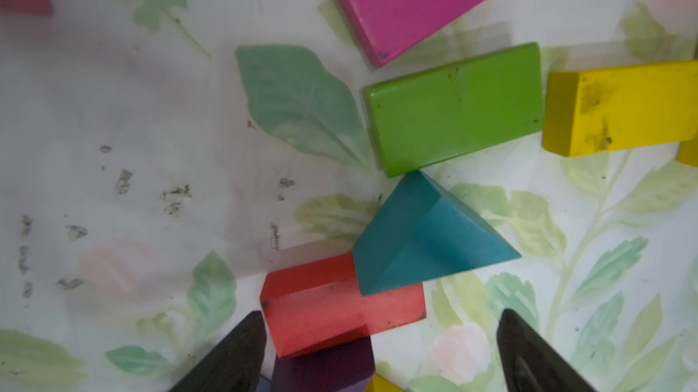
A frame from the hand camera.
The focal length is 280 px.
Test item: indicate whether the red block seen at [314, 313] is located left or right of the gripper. Left.
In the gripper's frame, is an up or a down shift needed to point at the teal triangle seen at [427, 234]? Up.
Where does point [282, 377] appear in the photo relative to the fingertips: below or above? Below.
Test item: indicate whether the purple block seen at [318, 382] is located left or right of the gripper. Left.
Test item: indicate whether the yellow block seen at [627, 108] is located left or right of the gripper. Right.
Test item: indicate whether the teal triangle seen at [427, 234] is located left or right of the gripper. Right.
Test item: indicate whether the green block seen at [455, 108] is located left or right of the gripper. Right.
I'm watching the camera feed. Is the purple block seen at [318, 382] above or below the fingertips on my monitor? Below.
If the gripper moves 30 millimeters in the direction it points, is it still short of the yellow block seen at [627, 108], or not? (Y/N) Y.
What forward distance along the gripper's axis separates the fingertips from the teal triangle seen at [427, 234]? About 8 millimeters.
